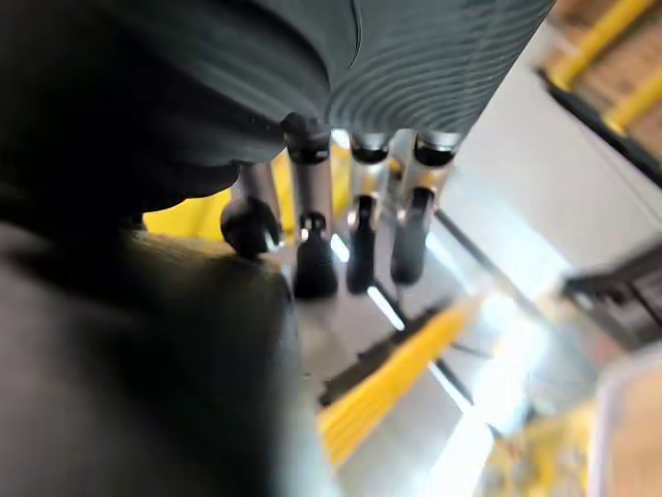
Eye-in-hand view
If I'm looking through this camera, how far away is the surface at (289, 140) (cm)? Leave out the unit.
10.1
Find the depth of the surface at (375, 217). In cm, please. Leave out the unit.
12.2
what is distance between the surface at (271, 67) and the surface at (375, 217)
In cm, please. Leave out the unit.
7.4
Checking: how far is the surface at (275, 326) from my camera right now (cm)? Leave out the unit.
6.7
How far back from the lens is the surface at (318, 275) (cm)? Leave out the unit.
11.3
Estimate how far the surface at (318, 275) lies from the surface at (289, 140) in the physical scene. In cm, please. Leave out the unit.
4.7
Estimate the camera's range to the surface at (199, 55). In cm, please. Leave out the unit.
5.0
In this picture, how far from the camera is the surface at (462, 88) (cm)? Leave out the unit.
7.6
